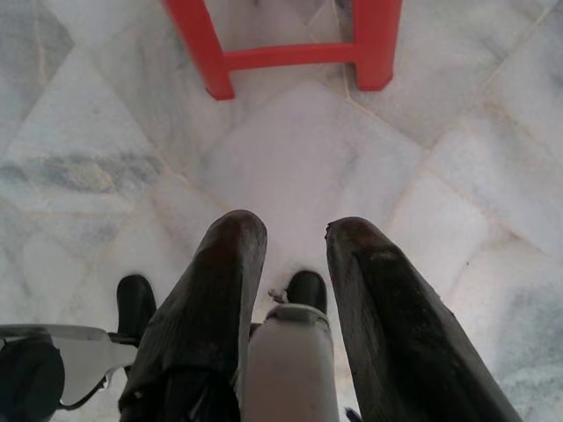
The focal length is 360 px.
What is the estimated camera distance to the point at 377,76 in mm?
581

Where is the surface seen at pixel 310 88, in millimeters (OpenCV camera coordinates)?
(53, -221, 650)

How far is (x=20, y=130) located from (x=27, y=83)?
0.100 m

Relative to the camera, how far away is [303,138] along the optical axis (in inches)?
25.49

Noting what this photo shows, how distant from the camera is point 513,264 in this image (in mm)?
597

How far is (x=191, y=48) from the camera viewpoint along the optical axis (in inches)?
19.97

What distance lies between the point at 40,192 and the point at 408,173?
72.3 cm

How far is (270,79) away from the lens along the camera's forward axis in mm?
661

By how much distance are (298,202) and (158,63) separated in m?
0.391

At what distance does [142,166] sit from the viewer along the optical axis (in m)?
0.693

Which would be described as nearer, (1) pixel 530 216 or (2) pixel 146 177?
(1) pixel 530 216

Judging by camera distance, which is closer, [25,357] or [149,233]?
[25,357]

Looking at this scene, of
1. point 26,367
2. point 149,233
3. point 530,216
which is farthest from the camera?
point 149,233

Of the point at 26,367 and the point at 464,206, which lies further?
the point at 464,206

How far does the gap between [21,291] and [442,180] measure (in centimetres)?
83.9

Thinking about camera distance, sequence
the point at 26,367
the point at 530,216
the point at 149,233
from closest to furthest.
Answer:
the point at 26,367 → the point at 530,216 → the point at 149,233

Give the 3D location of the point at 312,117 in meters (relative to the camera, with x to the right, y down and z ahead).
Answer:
(0.057, -0.167, 0.647)

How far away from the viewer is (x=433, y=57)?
0.624 m

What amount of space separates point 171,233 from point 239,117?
0.255 metres

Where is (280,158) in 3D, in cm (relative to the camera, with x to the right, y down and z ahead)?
(-0.2, -9.3, 65.2)

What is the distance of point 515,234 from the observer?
1.961 ft

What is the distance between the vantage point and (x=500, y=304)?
0.599 metres

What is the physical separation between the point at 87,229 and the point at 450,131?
27.77 inches
